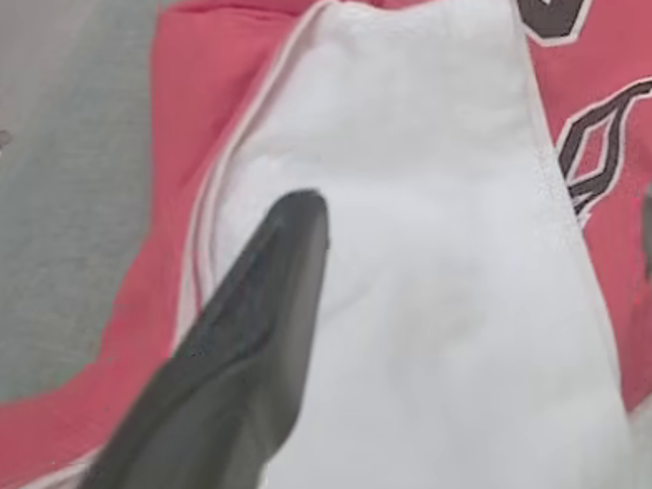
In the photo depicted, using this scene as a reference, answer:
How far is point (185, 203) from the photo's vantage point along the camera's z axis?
224 mm

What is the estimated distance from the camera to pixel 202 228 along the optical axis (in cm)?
20.9

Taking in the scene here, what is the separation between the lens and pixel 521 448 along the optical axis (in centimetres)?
15.4

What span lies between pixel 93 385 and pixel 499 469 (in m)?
0.101

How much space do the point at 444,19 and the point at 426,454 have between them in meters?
0.102

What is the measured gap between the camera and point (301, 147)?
201 millimetres

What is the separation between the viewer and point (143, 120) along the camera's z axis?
10.74 inches

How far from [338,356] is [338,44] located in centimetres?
8.2

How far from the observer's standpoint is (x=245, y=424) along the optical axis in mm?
79

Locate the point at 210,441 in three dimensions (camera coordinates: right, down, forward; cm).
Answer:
(-0.9, 1.6, 7.4)

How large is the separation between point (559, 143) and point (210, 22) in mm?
107

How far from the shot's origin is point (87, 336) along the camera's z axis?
243mm

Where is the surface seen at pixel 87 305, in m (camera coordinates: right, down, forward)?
(-0.066, 0.016, 0.248)

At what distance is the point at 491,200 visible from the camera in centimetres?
19.0

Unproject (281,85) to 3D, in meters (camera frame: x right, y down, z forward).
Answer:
(-0.011, -0.040, 0.208)

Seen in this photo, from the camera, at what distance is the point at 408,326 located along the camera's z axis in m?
0.169

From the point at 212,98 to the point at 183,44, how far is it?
0.086 feet
